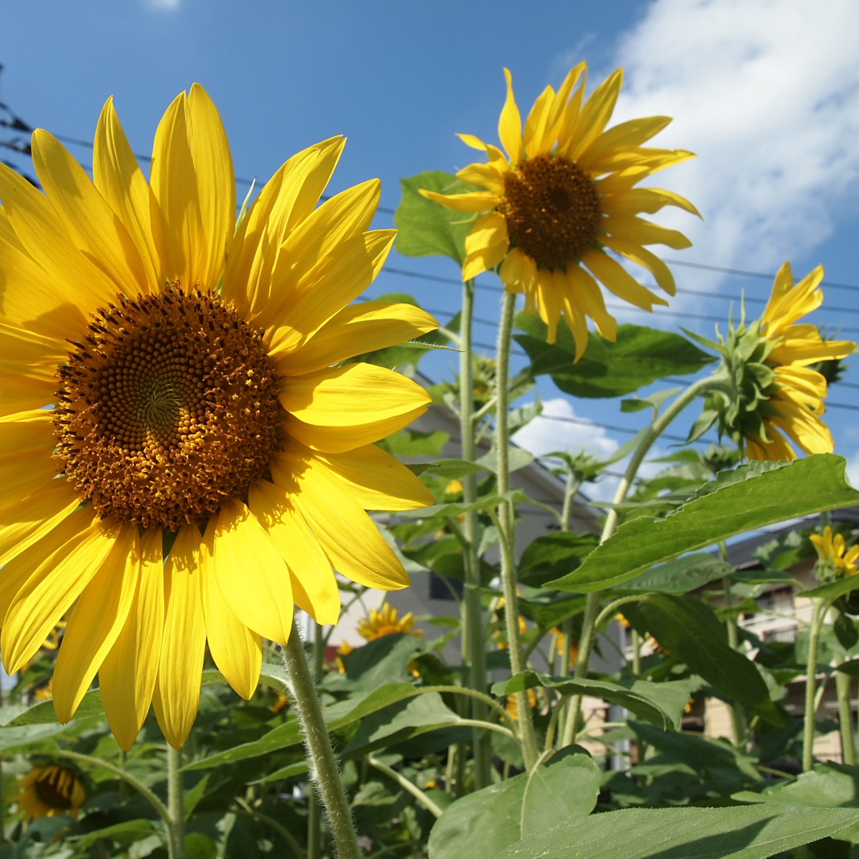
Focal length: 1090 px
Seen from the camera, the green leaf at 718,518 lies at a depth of 61 cm.
